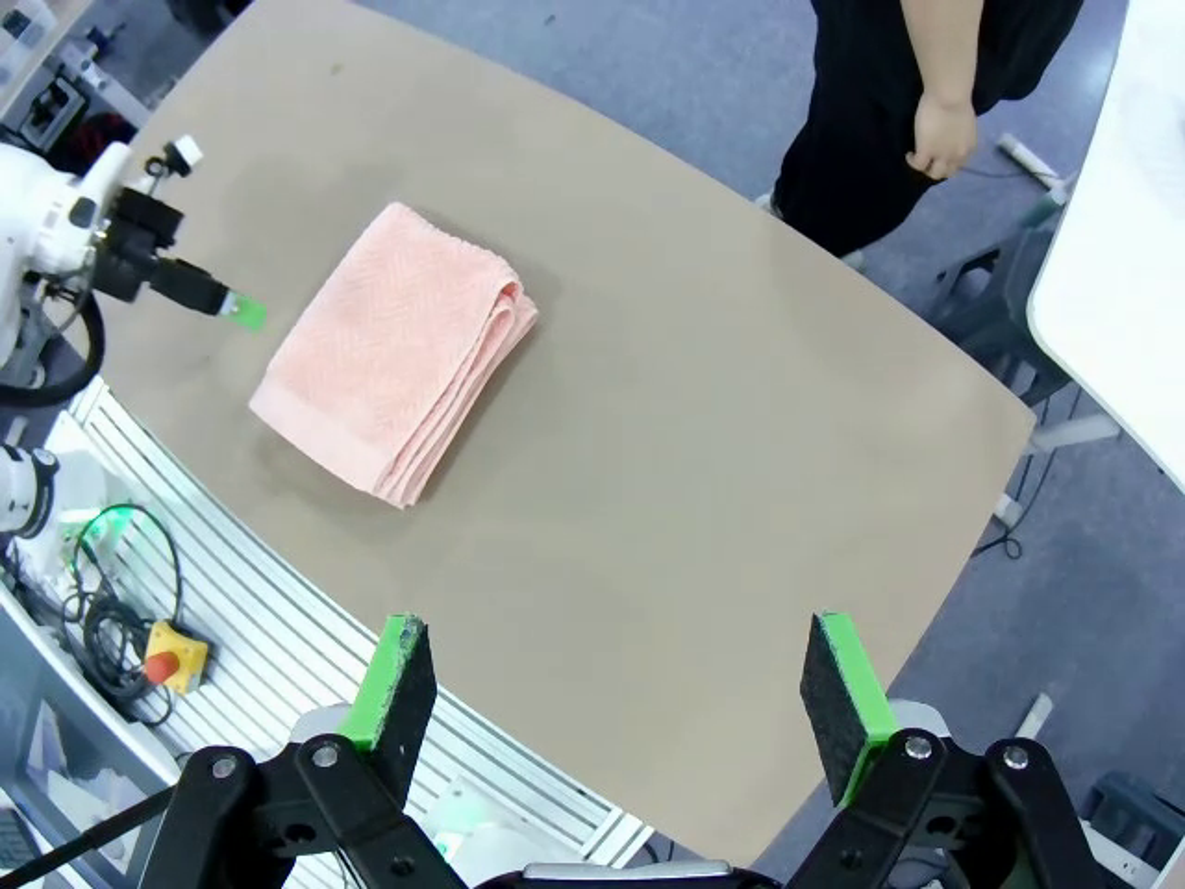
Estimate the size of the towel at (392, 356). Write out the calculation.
Actual span: about 25.2 cm
Edges: (321, 464), (467, 243)
Apparent span = sqrt((467 - 321)^2 + (464 - 243)^2) = 265 px
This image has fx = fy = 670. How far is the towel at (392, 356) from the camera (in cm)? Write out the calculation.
Distance from the camera = focal length * actual span / apparent span = 670 * 25.2 / 265 = 63.7 cm
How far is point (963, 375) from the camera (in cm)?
65.6
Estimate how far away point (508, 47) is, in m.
1.685
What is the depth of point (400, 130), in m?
0.706
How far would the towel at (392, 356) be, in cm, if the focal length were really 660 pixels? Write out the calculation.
Distance from the camera = focal length * actual span / apparent span = 660 * 25.2 / 265 = 62.8 cm
